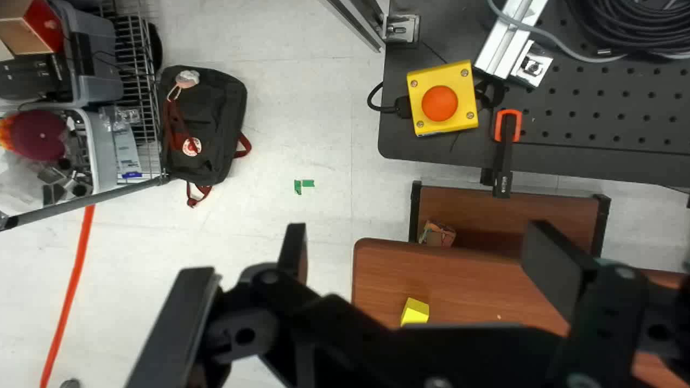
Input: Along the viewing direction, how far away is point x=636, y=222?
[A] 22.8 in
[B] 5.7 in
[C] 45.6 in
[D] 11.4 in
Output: [C] 45.6 in
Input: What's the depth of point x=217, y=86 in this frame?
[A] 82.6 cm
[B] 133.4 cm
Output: [B] 133.4 cm
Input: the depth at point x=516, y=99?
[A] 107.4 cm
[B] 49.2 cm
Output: [B] 49.2 cm
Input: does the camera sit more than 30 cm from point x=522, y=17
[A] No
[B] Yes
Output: [B] Yes
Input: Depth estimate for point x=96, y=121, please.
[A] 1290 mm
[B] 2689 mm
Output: [A] 1290 mm
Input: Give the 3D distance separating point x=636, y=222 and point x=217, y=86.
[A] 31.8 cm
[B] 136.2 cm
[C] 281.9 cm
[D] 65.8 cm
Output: [B] 136.2 cm
